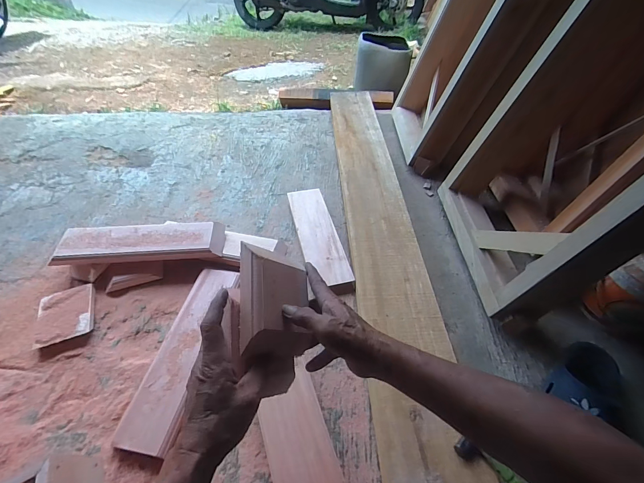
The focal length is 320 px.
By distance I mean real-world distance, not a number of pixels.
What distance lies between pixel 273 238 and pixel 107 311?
451mm

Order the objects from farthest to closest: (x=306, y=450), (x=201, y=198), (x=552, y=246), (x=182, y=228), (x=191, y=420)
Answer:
(x=201, y=198) > (x=182, y=228) > (x=552, y=246) > (x=306, y=450) > (x=191, y=420)

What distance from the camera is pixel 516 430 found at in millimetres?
270

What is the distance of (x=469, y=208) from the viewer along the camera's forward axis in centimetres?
95.7

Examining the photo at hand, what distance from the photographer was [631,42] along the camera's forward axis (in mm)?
779

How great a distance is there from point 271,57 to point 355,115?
1.376m

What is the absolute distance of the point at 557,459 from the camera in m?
0.252

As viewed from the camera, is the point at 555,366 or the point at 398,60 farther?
the point at 398,60

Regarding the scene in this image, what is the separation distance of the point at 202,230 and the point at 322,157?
0.578m

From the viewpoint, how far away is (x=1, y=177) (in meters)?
1.157

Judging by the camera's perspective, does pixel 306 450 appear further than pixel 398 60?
No

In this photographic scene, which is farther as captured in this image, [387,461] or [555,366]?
[555,366]

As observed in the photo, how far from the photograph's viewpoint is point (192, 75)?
210.7cm

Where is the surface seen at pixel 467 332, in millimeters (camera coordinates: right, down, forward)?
(343, 214, 754)

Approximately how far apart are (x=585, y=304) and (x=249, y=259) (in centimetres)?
82.6

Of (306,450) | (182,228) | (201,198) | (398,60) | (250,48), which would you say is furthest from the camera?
(250,48)

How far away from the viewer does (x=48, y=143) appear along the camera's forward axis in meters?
1.298

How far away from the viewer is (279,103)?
166.7 centimetres

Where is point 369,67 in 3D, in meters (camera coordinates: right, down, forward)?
(0.221, -0.814, 1.501)

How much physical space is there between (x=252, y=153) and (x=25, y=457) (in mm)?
1030

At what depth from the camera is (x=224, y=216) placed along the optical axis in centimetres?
101.8

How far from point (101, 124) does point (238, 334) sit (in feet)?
4.840

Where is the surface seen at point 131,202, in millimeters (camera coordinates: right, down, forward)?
(-635, -130, 1065)
